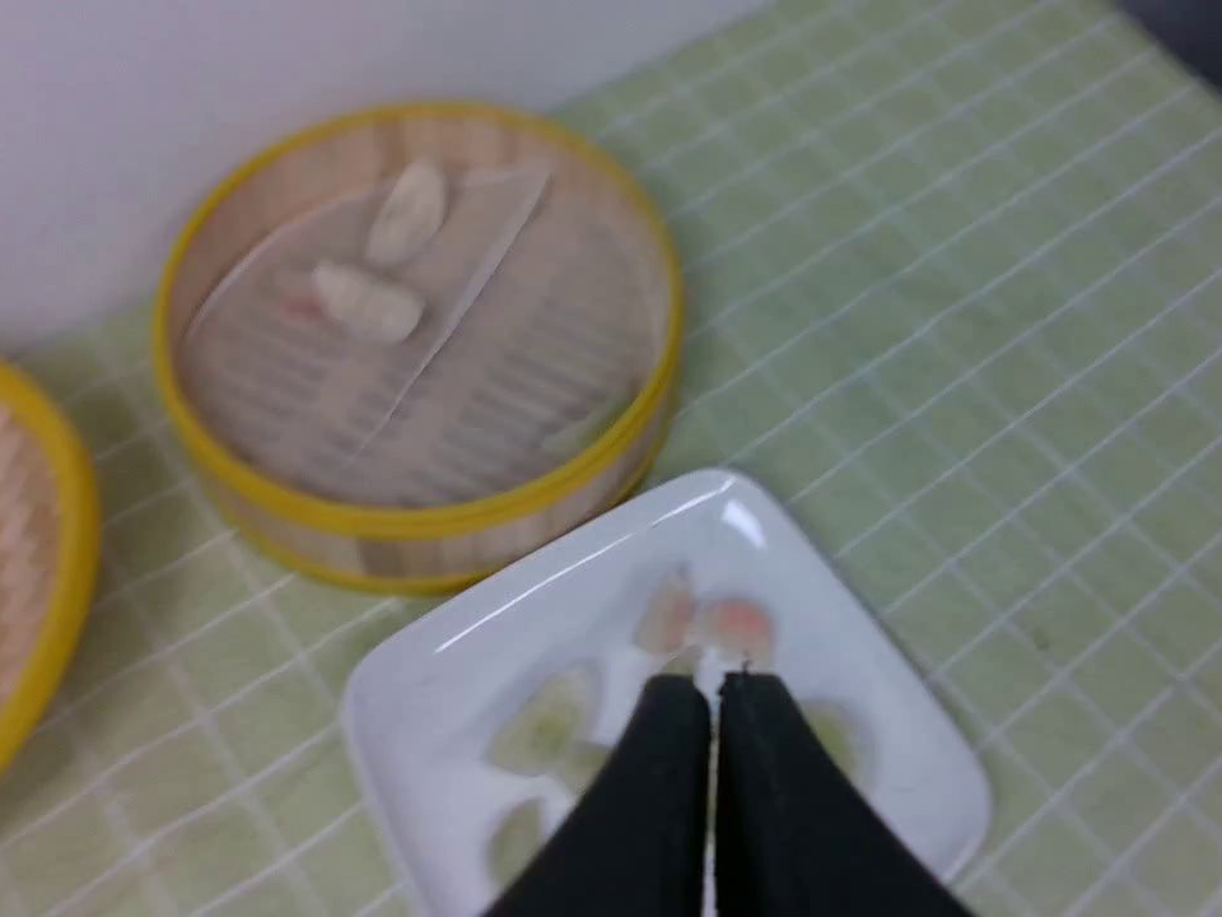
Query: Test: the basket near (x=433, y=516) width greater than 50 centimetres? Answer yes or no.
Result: No.
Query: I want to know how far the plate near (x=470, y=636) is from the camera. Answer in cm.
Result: 54.9 centimetres.
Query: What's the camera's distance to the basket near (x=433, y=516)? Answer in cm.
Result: 51.5 centimetres.
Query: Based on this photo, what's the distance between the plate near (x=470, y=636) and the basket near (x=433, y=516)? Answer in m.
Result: 0.069 metres.
